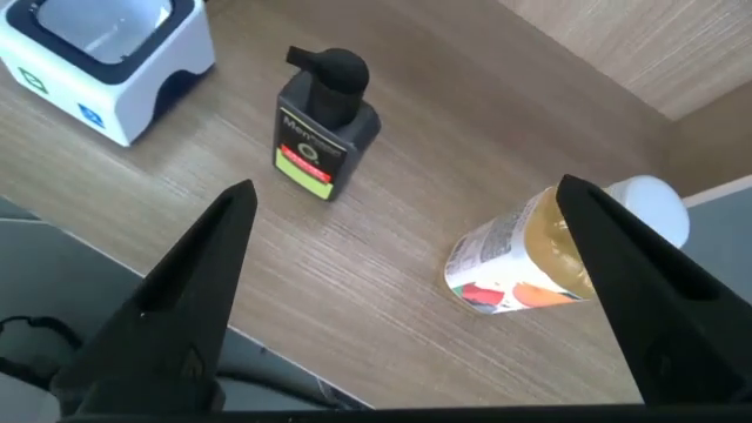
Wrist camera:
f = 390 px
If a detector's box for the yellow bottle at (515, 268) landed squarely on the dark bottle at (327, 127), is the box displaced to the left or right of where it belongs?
left

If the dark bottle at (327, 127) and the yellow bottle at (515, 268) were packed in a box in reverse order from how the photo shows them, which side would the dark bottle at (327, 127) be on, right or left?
right

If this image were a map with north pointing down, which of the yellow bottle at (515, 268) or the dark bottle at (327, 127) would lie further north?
the yellow bottle

